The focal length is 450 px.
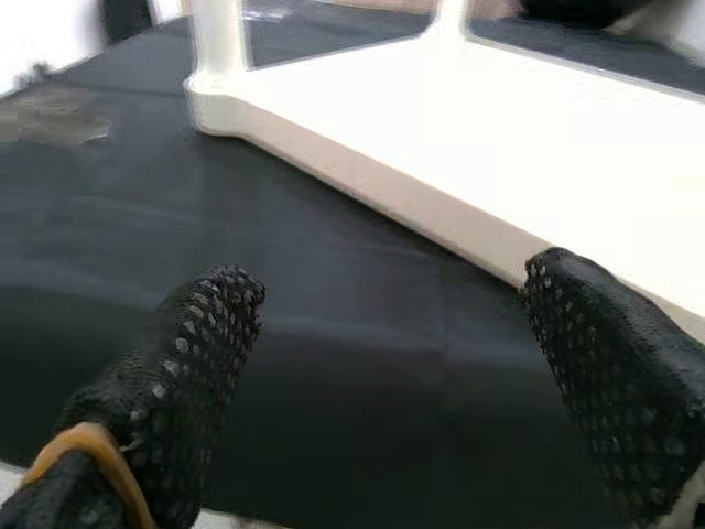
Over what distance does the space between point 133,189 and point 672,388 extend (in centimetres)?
25.3

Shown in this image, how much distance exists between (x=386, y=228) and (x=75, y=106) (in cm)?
25.7

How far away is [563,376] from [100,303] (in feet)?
0.576

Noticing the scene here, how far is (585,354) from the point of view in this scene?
0.076m

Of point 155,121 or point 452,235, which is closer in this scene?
point 452,235

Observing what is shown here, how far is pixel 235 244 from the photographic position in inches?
8.44

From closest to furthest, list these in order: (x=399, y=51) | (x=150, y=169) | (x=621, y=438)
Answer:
(x=621, y=438) → (x=150, y=169) → (x=399, y=51)

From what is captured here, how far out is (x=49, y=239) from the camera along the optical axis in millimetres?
206

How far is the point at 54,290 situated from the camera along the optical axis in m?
0.185

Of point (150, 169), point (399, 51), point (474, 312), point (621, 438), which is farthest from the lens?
point (399, 51)

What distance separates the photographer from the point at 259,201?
0.809 ft

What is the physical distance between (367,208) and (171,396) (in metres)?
0.197

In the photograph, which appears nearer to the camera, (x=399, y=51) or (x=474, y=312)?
(x=474, y=312)

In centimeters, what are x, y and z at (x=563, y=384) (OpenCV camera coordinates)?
(3.9, 2.3, 8.3)

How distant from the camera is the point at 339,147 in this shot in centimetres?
25.4

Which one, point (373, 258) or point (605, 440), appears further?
point (373, 258)

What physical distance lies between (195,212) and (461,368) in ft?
0.500

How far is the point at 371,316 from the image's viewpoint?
18.3cm

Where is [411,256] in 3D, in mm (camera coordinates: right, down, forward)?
(28, -2, 216)

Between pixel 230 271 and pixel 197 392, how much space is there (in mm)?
30

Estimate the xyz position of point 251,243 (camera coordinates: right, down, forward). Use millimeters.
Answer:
(-49, -8, 216)

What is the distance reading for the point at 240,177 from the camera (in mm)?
265

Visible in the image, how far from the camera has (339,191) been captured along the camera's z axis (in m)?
0.263
